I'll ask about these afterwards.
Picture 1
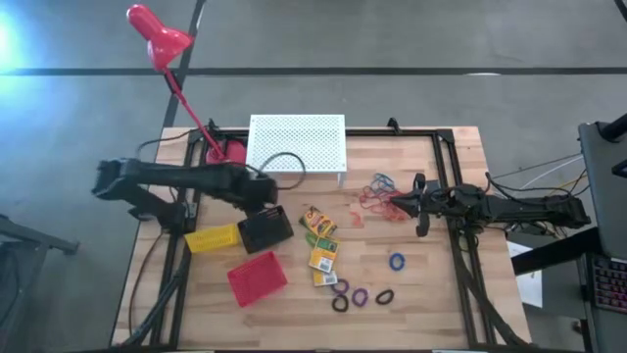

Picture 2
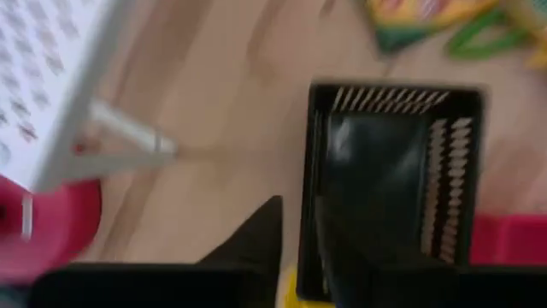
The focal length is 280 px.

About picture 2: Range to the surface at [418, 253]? Roughly 2.5 in.
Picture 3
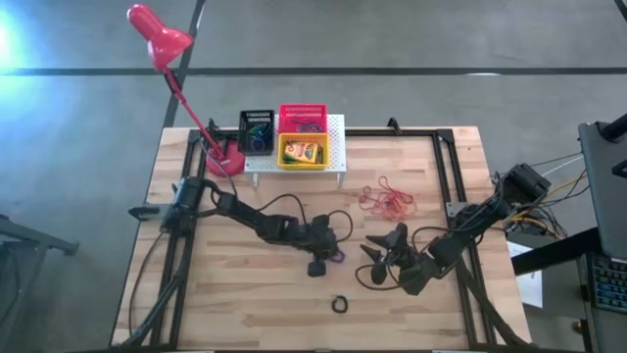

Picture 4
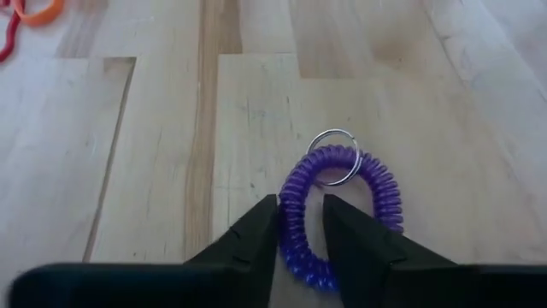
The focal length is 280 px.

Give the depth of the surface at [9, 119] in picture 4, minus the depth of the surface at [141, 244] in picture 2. -5.9 in.
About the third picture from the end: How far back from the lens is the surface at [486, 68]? Roughly 8.5 in.
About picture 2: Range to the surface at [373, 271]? Roughly 2.5 in.
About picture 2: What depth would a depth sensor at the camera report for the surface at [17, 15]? Roughly 4.4 in.
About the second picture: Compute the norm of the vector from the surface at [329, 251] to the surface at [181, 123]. Roughly 7.8 in.
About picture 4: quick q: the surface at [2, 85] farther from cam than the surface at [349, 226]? Yes.
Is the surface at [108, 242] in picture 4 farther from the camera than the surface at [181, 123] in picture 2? No.
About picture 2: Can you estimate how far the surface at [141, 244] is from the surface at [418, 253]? Roughly 10.6 in.
